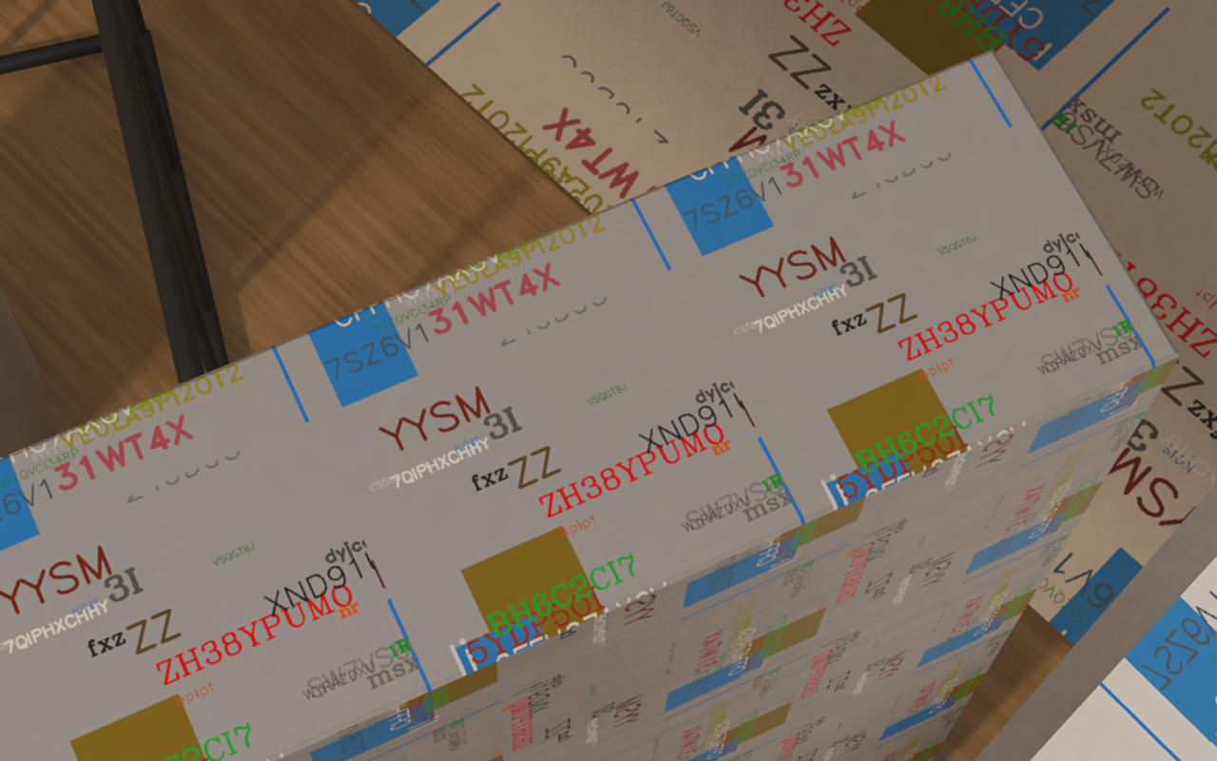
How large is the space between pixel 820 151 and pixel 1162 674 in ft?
0.550

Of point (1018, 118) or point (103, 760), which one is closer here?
point (103, 760)

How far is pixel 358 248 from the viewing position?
0.667 m

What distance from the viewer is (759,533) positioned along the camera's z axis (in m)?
0.336

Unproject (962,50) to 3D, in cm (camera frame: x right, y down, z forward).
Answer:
(23.7, -22.1, 160.1)

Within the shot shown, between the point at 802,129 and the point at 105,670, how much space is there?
0.426 feet

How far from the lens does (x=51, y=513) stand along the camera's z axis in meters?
0.335

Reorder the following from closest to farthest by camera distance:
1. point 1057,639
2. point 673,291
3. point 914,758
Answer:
point 673,291 → point 914,758 → point 1057,639

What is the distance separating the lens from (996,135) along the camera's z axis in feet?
1.187

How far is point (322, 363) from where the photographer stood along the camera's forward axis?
34.4 cm

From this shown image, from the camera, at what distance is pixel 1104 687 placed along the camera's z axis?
48.8 cm

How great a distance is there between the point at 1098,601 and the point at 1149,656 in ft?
3.275

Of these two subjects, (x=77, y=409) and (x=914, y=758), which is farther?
(x=77, y=409)

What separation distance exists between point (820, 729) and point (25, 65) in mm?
334

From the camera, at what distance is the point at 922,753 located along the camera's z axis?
55.9cm

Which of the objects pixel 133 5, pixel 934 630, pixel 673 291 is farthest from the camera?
pixel 133 5

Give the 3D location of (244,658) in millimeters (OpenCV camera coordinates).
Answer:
(-50, 38, 327)

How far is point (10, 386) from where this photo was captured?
23.86 inches

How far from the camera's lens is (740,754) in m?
0.462

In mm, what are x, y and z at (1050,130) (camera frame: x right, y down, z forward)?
(292, -165, 1579)

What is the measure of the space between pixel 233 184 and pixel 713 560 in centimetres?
36.9

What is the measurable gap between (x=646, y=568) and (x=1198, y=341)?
1.246 metres

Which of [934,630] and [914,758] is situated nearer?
[934,630]
